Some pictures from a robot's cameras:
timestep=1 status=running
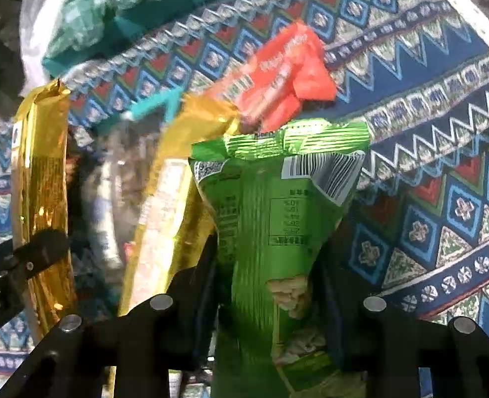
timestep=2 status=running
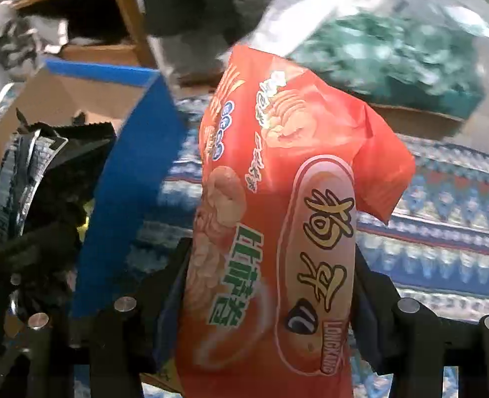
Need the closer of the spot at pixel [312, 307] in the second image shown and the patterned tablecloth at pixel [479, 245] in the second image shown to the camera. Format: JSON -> {"answer": "spot at pixel [312, 307] in the second image shown"}
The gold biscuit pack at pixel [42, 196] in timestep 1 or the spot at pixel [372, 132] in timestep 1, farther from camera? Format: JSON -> {"answer": "spot at pixel [372, 132] in timestep 1"}
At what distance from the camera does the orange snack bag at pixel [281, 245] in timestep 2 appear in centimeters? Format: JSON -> {"answer_cm": 9.1}
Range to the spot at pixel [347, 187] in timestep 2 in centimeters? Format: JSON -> {"answer_cm": 8.9}
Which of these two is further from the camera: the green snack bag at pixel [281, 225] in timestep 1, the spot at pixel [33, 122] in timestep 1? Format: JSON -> {"answer": "spot at pixel [33, 122] in timestep 1"}
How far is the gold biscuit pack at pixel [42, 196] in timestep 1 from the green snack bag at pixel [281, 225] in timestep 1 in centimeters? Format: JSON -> {"answer_cm": 15.4}
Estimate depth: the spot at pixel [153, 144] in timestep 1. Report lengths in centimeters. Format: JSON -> {"answer_cm": 21.0}
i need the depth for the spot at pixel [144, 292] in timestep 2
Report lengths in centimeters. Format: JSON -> {"answer_cm": 8.8}
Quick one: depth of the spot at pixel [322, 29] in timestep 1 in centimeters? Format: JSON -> {"answer_cm": 24.7}
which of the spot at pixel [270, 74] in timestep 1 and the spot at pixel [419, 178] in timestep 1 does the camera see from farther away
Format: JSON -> {"answer": "spot at pixel [270, 74] in timestep 1"}
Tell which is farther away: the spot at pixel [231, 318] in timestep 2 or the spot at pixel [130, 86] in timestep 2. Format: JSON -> {"answer": "spot at pixel [130, 86] in timestep 2"}
